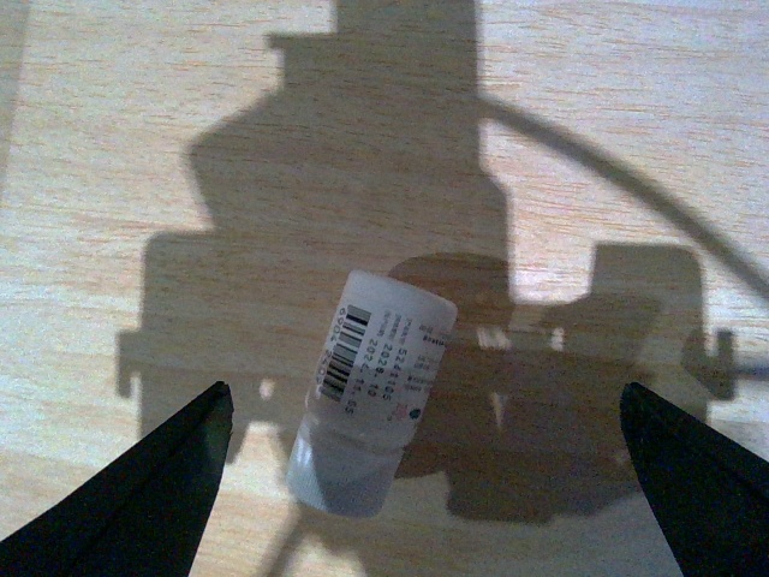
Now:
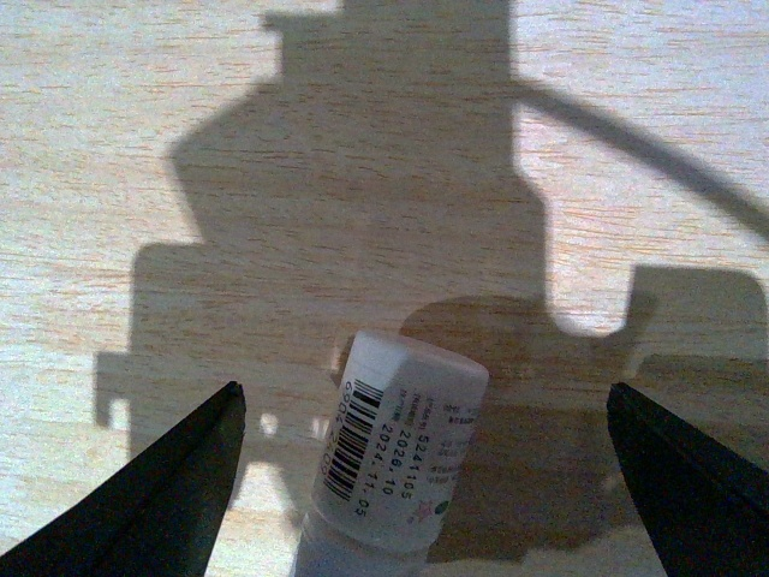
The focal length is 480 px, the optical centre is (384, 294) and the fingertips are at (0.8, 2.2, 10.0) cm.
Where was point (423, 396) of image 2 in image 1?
[403, 316]
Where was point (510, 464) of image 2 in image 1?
[475, 392]
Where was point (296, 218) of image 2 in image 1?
[299, 182]
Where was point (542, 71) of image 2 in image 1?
[511, 69]
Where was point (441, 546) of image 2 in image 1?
[413, 461]
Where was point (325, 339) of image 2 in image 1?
[321, 285]
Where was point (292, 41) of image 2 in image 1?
[297, 46]
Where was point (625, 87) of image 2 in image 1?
[578, 85]
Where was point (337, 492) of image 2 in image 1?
[330, 395]
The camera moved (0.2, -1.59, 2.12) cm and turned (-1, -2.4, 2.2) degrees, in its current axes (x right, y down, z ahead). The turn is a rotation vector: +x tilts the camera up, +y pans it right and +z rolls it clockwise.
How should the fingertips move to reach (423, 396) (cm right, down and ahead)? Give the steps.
Same point in image 1: (403, 316)
Lens distortion: small
Corrected for the turn = (403, 316) rotated by (1, 2.4, -2.2) degrees = (424, 307)
Shift in y = 307 - 396 = -89 px
Pixels from centre = 307 - 294 = 13 px
Depth = (focal length · move down - pixels from centre · move ahead) / shift = (480 · (-1.59) - 13 · 2.12) / (-89) = (-763.2 - 27.56) / (-89) = -790.76 / (-89) = 8.9 cm
Right of the camera = (x - centre x) · depth / focal length = (423 - 384) · 8.9 / 480 = 0.7 cm
Down from the camera = (y - centre y) · depth / focal length = (396 - 294) · 8.9 / 480 = 1.9 cm
From the fingertips = (right, down, depth) - fingertips = (0.7, 1.9, 8.9) - (0.8, 2.2, 10.0) = (-0.1, -0.3, -1.1) cm
Is that point where the fingertips would close? yes
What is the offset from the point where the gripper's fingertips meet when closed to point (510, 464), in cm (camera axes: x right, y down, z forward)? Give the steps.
Same point in image 1: (475, 392)
Lens distortion: small
Corrected for the turn = (475, 392) rotated by (1, 2.4, -2.2) degrees = (499, 380)
Shift in y = 380 - 464 = -84 px
Pixels from centre = 380 - 294 = 86 px
Depth = (focal length · move down - pixels from centre · move ahead) / shift = (480 · (-1.59) - 86 · 2.12) / (-84) = (-763.2 - 182.32) / (-84) = -945.52 / (-84) = 11.3 cm
Right of the camera = (x - centre x) · depth / focal length = (510 - 384) · 11.3 / 480 = 3.0 cm
Down from the camera = (y - centre y) · depth / focal length = (464 - 294) · 11.3 / 480 = 4.0 cm
From the fingertips = (right, down, depth) - fingertips = (3.0, 4.0, 11.3) - (0.8, 2.2, 10.0) = (2.2, 1.8, 1.3) cm
Is that point where the fingertips would close? no
